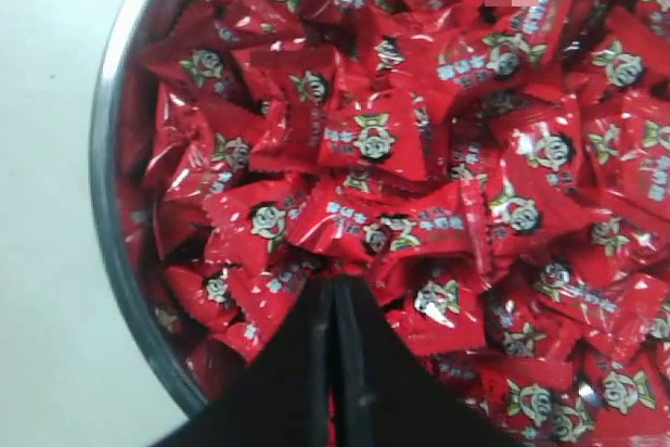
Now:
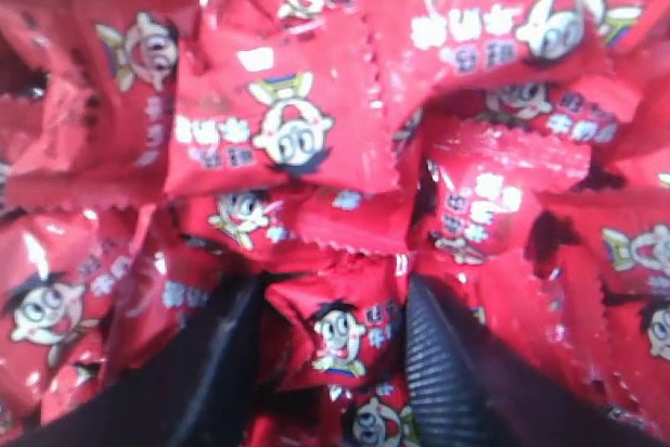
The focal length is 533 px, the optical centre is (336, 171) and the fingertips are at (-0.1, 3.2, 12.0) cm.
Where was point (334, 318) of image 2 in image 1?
[396, 220]
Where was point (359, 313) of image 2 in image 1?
[412, 217]
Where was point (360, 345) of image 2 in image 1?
[413, 229]
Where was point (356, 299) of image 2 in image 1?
[409, 212]
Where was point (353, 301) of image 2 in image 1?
[408, 213]
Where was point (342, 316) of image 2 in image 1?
[400, 220]
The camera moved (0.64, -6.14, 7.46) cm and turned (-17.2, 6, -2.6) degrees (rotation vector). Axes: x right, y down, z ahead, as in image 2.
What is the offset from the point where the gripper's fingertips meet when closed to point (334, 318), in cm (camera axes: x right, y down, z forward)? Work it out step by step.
Same point in image 1: (396, 220)
Lens distortion: small
With the camera's turn undone = (396, 220) rotated by (17.2, -6, 2.6) degrees = (341, 60)
Disparity in y = 60 - 318 = -258 px
Pixels from centre = 60 - 171 = -111 px
Depth = (focal length × move down - pixels from centre × move ahead) / disparity = (533 × (-6.14) - (-111) × 7.46) / (-258) = (-3272.62 - (-828.06)) / (-258) = -2444.56 / (-258) = 9.5 cm
Right of the camera = (x - centre x) × depth / focal length = (334 - 336) × 9.5 / 533 = 0.0 cm
Down from the camera = (y - centre y) × depth / focal length = (318 - 171) × 9.5 / 533 = 2.6 cm
Offset = (right, down, depth) - fingertips = (0.0, 2.6, 9.5) - (-0.1, 3.2, 12.0) = (0.1, -0.6, -2.5) cm
Would the fingertips close on that exact spot? maybe
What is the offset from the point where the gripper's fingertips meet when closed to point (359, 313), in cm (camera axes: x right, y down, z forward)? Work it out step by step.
Same point in image 1: (412, 217)
Lens distortion: small
With the camera's turn undone = (412, 217) rotated by (17.2, -6, 2.6) degrees = (358, 58)
Disparity in y = 58 - 313 = -255 px
Pixels from centre = 58 - 171 = -113 px
Depth = (focal length × move down - pixels from centre × move ahead) / disparity = (533 × (-6.14) - (-113) × 7.46) / (-255) = (-3272.62 - (-842.98)) / (-255) = -2429.64 / (-255) = 9.5 cm
Right of the camera = (x - centre x) × depth / focal length = (359 - 336) × 9.5 / 533 = 0.4 cm
Down from the camera = (y - centre y) × depth / focal length = (313 - 171) × 9.5 / 533 = 2.5 cm
Offset = (right, down, depth) - fingertips = (0.4, 2.5, 9.5) - (-0.1, 3.2, 12.0) = (0.5, -0.7, -2.5) cm
Would the fingertips close on that exact spot? maybe
